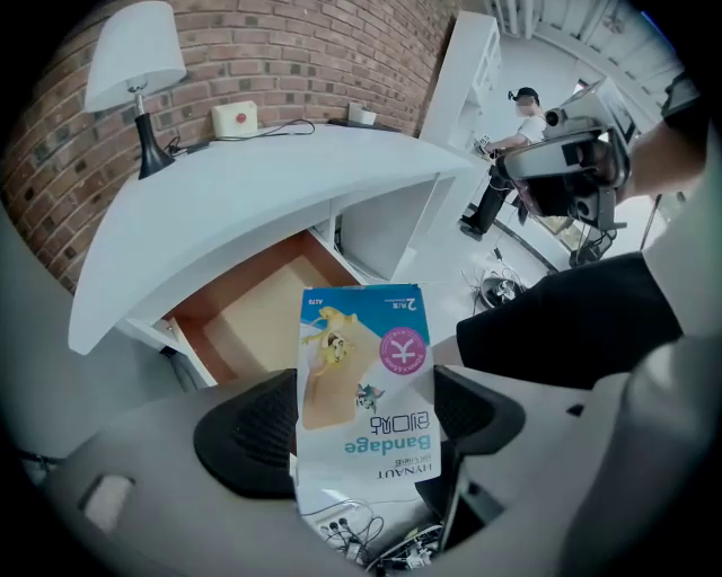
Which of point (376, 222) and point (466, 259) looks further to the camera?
point (466, 259)

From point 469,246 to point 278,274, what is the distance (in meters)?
1.73

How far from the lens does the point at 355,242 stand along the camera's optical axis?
3.456 ft

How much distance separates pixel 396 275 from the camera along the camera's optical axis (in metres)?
1.09

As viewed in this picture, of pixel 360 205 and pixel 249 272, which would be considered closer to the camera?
pixel 249 272

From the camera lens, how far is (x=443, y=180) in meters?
0.77

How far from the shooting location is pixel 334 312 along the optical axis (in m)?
0.10

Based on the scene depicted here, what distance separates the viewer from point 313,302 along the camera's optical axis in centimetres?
9.9

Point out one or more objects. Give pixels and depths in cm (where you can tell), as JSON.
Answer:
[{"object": "person", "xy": [530, 129]}, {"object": "small bandage packet", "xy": [363, 394], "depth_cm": 8.4}, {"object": "white box", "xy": [236, 117]}, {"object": "drawer", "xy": [263, 313], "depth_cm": 31.6}, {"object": "lamp", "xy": [138, 78]}]

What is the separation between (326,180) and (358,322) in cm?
17.0

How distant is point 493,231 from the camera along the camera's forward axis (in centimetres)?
190.0

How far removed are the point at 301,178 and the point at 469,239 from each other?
188.4 centimetres

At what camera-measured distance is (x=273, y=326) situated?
1.033 ft

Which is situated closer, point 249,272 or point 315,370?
point 315,370

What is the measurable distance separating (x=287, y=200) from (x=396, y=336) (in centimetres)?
14.9

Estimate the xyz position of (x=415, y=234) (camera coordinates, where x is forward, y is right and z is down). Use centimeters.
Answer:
(110.7, 35.0, -34.9)

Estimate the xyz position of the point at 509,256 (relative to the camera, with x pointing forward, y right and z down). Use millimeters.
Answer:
(1630, 1701, -350)

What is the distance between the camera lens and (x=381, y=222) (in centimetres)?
84.0
